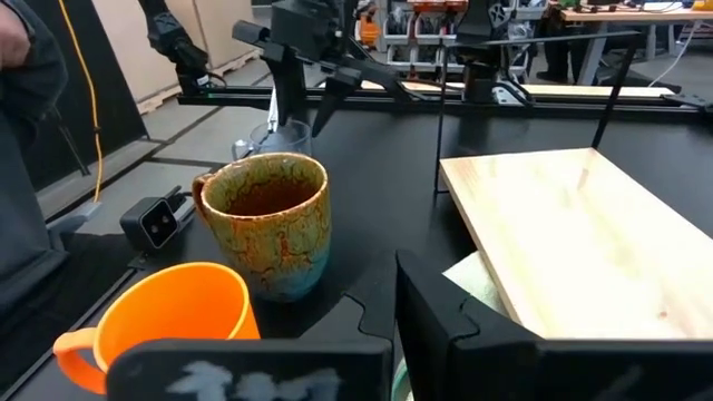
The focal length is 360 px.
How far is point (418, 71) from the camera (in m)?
2.511
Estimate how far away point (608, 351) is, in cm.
3.5
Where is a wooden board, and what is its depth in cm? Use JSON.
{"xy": [597, 260], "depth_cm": 30.0}
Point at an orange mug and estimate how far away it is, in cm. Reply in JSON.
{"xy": [186, 302], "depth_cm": 25.8}
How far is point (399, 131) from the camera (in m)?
0.638
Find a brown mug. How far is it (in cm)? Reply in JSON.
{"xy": [279, 238], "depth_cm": 26.6}
